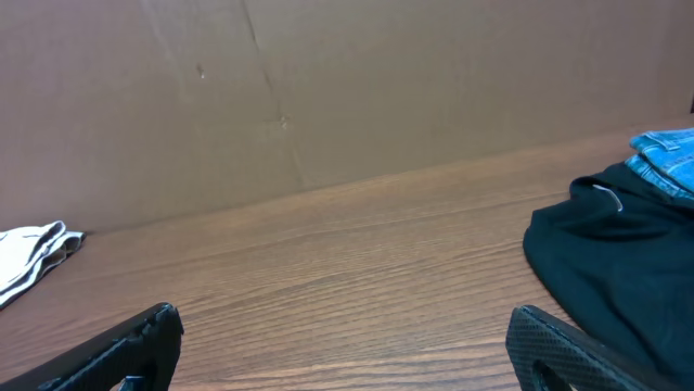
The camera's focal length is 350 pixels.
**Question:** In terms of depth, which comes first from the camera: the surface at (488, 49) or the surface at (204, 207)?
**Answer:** The surface at (488, 49).

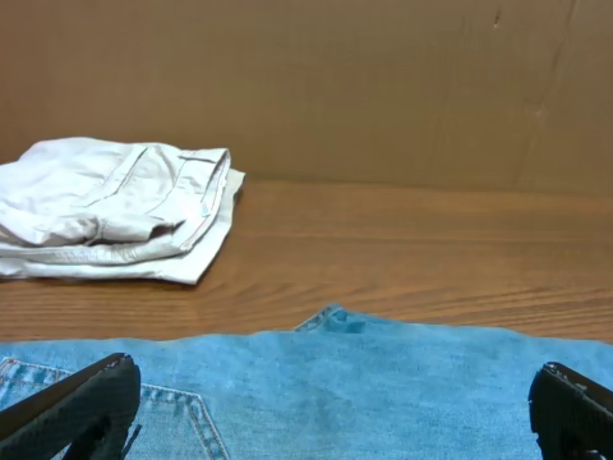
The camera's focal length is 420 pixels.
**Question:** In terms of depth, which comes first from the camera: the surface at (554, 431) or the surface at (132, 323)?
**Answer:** The surface at (554, 431).

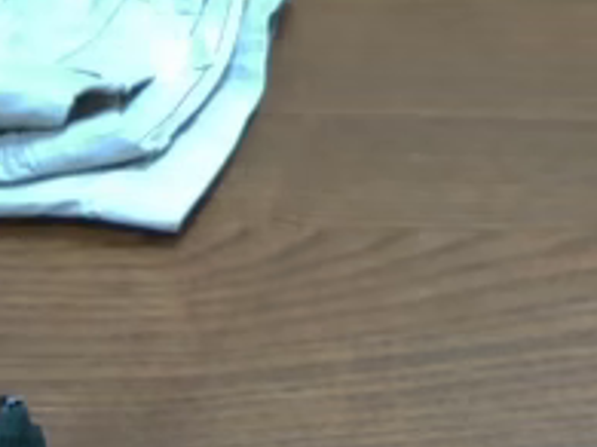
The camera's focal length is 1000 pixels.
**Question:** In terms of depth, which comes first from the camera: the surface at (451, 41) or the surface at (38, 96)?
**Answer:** The surface at (38, 96).

